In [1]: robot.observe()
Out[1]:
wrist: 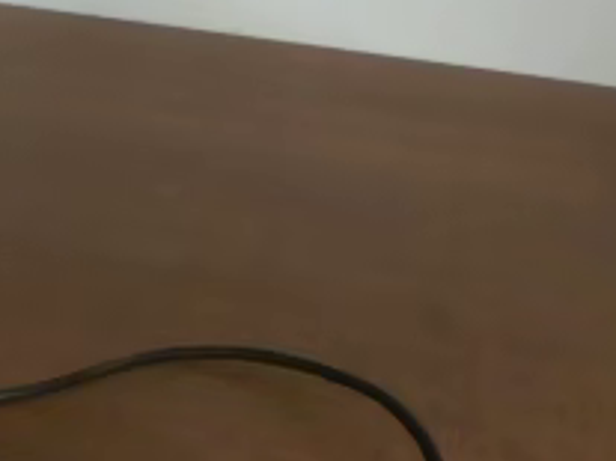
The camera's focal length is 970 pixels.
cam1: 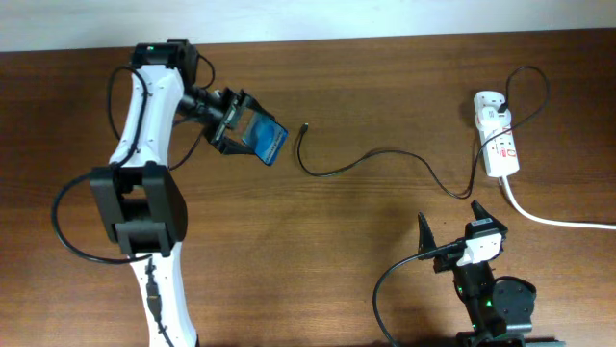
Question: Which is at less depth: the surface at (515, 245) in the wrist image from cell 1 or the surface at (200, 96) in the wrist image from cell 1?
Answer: The surface at (515, 245) in the wrist image from cell 1.

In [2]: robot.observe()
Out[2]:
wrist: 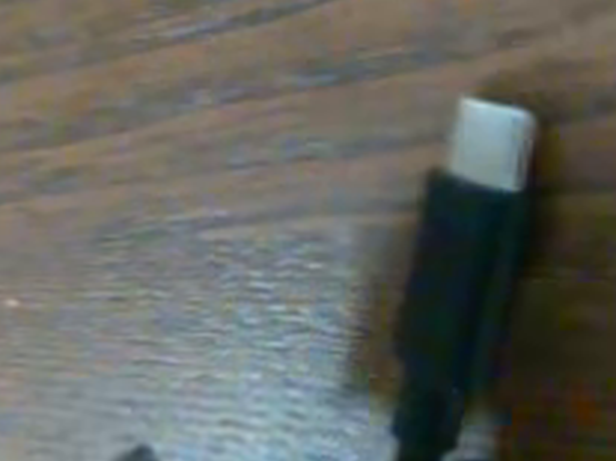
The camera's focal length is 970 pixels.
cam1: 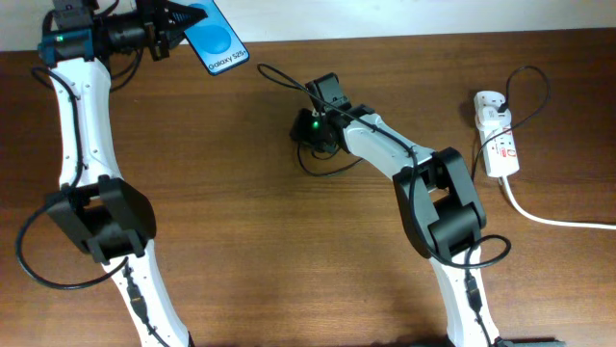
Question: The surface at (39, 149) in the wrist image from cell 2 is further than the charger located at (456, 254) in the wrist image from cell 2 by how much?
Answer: 3.8 centimeters.

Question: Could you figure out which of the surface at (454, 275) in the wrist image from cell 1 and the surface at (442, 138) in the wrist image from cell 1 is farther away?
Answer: The surface at (442, 138) in the wrist image from cell 1.

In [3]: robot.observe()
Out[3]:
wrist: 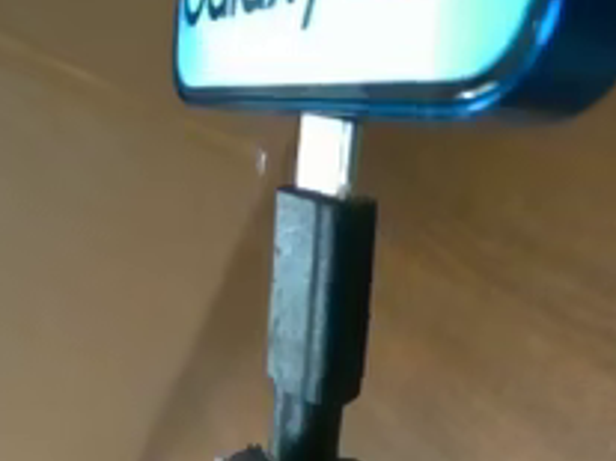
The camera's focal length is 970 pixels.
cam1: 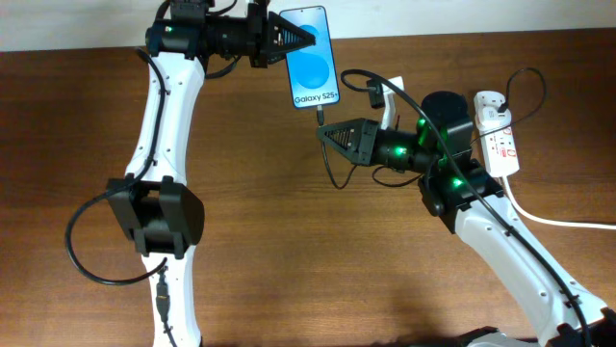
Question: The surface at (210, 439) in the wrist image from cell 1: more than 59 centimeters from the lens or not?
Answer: Nope.

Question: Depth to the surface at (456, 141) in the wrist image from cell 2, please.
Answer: 9.2 centimeters.

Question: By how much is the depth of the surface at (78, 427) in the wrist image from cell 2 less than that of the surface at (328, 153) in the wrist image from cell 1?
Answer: 37.5 centimeters.

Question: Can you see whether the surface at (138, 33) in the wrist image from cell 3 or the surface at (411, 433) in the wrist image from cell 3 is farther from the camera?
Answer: The surface at (138, 33) in the wrist image from cell 3.

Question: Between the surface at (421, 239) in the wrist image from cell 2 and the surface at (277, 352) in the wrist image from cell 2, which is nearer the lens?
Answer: The surface at (421, 239) in the wrist image from cell 2.

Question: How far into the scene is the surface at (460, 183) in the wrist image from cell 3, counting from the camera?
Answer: 64.7 centimeters.

